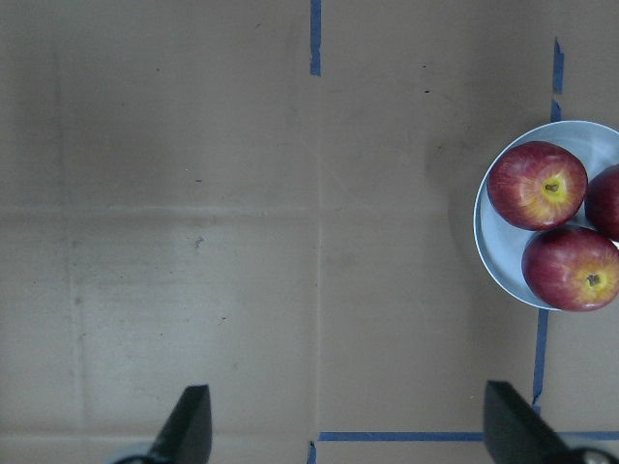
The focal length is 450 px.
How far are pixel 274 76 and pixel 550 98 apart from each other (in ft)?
0.884

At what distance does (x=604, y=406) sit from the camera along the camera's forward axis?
47.1 cm

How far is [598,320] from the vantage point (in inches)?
18.14

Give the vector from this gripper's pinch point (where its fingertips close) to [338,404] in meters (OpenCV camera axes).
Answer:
(0.017, 0.121, 0.308)

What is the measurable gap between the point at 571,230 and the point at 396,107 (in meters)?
0.195

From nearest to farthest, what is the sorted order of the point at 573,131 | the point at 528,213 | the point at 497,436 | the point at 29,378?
the point at 497,436
the point at 528,213
the point at 573,131
the point at 29,378

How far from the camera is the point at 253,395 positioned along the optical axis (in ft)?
1.530

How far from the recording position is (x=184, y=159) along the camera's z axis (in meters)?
0.439

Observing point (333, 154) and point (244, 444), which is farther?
point (244, 444)

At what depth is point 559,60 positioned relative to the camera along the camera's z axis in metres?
0.432

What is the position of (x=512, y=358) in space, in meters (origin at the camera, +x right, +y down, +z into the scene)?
(0.209, 0.129, 0.465)

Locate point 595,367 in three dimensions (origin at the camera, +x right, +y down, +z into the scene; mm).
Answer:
(297, 140, 466)

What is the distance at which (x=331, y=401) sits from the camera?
46.8 cm

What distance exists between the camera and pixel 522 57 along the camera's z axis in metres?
0.431

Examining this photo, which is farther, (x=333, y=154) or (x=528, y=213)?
(x=333, y=154)

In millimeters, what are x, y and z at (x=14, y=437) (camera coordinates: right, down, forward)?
(-311, 214, 468)

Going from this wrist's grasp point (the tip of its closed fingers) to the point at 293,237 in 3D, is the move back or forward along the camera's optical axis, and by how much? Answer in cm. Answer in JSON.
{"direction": "forward", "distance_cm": 28.8}

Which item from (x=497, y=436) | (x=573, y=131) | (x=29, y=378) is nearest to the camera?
(x=497, y=436)

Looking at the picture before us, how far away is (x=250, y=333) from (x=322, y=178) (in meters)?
0.174

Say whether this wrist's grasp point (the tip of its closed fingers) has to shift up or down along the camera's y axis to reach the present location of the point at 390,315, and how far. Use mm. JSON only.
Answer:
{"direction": "down", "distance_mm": 26}

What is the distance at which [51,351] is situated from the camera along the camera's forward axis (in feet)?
1.505

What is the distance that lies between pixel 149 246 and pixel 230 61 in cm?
19.7

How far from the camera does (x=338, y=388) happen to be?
466mm

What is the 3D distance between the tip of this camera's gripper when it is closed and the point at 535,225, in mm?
297

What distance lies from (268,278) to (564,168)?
0.934 feet

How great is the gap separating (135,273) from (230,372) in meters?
0.140
